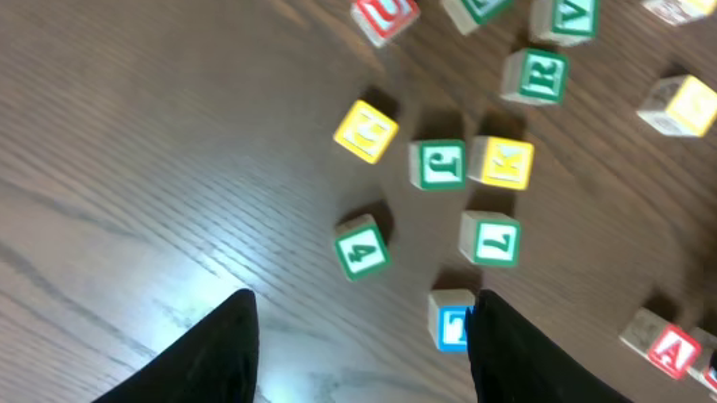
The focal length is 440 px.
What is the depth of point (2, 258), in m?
0.29
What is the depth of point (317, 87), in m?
0.30
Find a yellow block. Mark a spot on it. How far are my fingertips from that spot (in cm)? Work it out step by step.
Where the fingertips would meet: at (356, 316), depth ~ 9.5 cm
Yellow block: at (367, 130), depth ~ 27.3 cm
Ahead = object depth - fingertip depth = 27.3 - 9.5 = 17.8 cm
Right of the fingertips ~ 0.5 cm
Down from the fingertips ~ -5.2 cm
Total distance = sqrt(ahead**2 + right**2 + down**2) = sqrt(17.8**2 + 0.5**2 + (-5.2)**2) = 18.6 cm
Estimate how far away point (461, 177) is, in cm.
27.7
